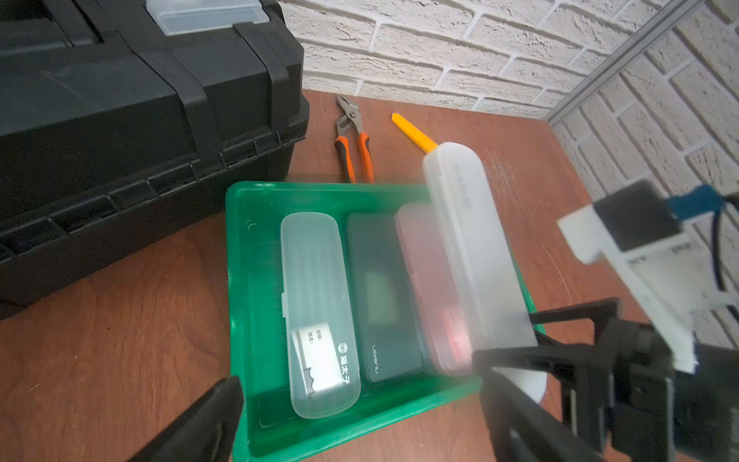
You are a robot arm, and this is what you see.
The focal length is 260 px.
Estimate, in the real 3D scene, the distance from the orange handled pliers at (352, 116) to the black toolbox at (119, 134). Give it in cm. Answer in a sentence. Taking depth into account, the orange handled pliers at (352, 116) and the black toolbox at (119, 134) are 33.6 cm apart.
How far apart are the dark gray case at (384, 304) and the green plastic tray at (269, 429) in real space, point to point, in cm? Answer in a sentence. Measured in 3D, the distance from the dark gray case at (384, 304) to the green plastic tray at (269, 429) is 16.8 cm.
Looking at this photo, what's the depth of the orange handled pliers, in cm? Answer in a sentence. The range from the camera to the orange handled pliers is 44.4 cm.
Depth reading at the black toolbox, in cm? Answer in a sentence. Relative to the camera, the black toolbox sits at a depth of 16.8 cm.
